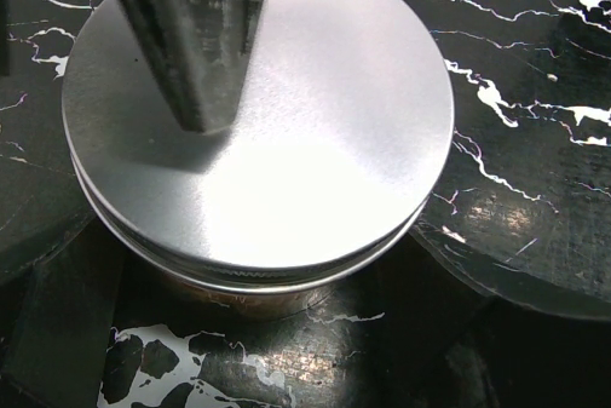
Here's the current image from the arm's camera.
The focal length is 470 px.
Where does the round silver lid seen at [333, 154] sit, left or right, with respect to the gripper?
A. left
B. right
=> B
